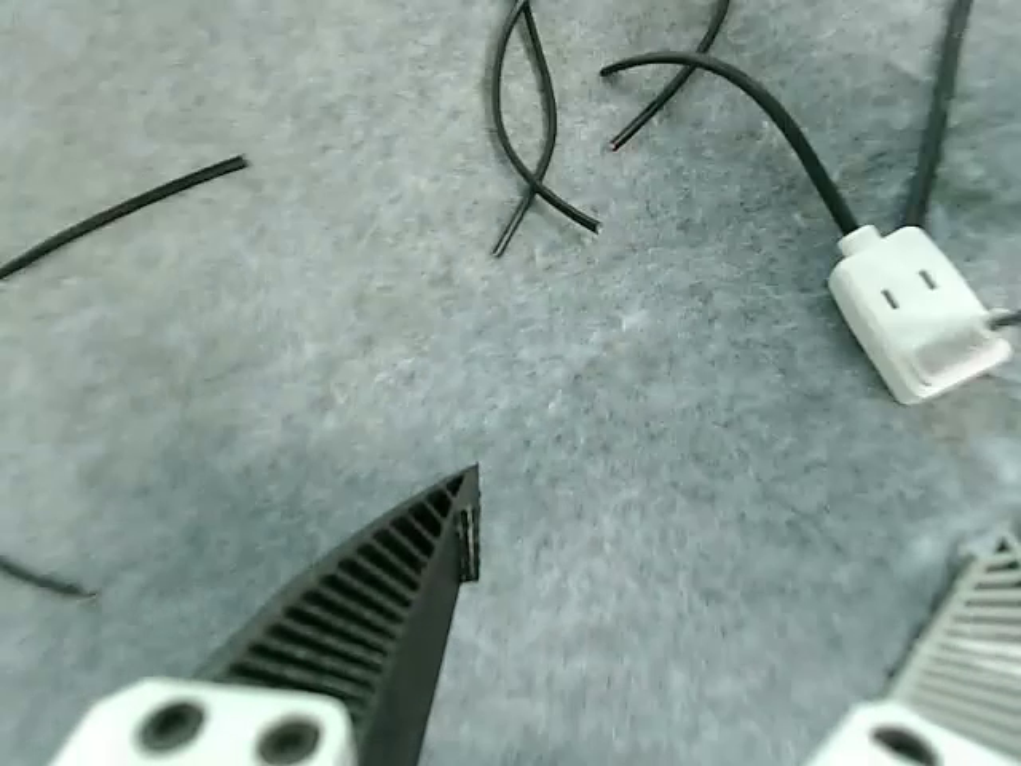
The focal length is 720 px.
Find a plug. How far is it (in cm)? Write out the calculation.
Position in the image: (913, 311)
Edge pixels: (860, 229), (961, 384)
Apparent size = √((961 - 860)² + (384 - 229)²) = 185 px
Actual size ≈ 5.6 cm
Distance = focal length · actual size / apparent size = 720 · 5.6 / 185 = 21.8 cm
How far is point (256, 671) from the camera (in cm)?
8.3
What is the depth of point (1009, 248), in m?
0.227
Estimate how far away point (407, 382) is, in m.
0.267
